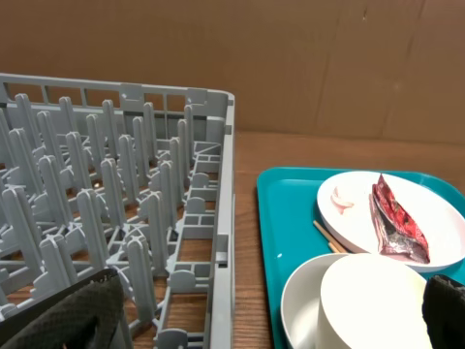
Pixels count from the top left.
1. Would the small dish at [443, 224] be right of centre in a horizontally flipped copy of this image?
No
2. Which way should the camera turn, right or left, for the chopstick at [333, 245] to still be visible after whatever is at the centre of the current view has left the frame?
Right
